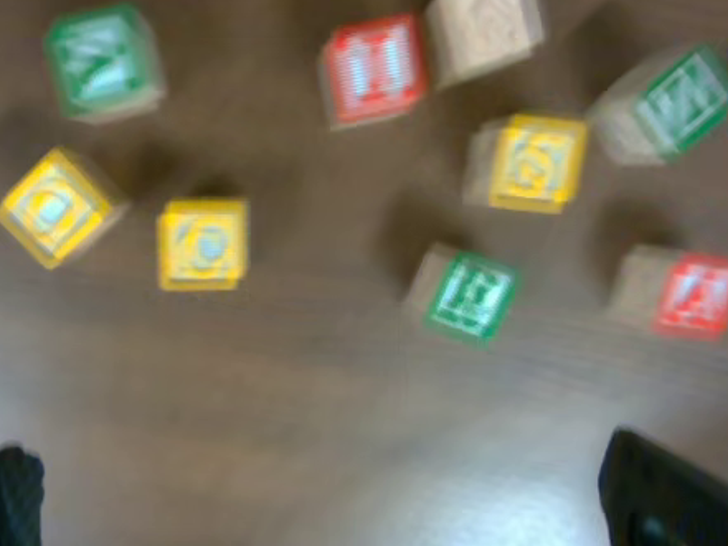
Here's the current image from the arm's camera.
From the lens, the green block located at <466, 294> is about 8.8 inches away.
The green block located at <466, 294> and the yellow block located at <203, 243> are 4.2 inches apart.
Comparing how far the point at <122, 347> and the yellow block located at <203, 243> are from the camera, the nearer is the yellow block located at <203, 243>.
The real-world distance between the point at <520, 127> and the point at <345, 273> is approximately 3.7 inches.
